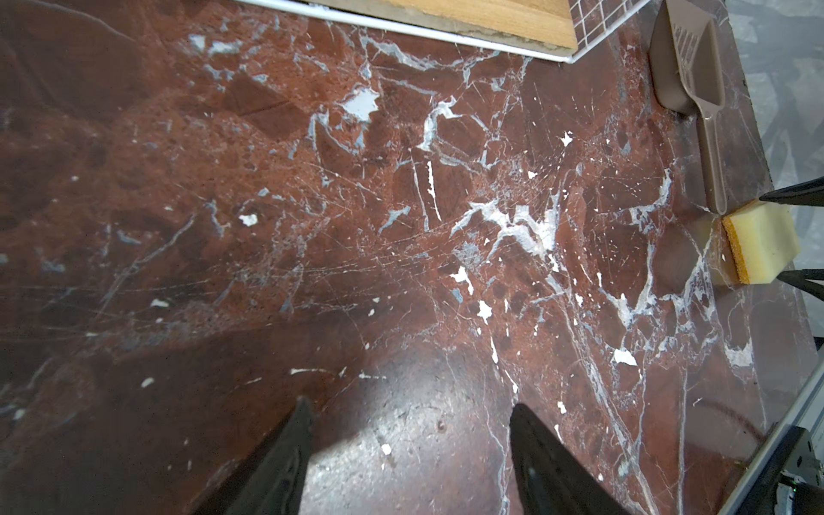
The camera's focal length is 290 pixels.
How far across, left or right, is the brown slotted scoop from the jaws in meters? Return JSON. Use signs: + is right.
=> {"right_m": 0.247}
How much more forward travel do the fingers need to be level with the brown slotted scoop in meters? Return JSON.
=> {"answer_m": 0.245}
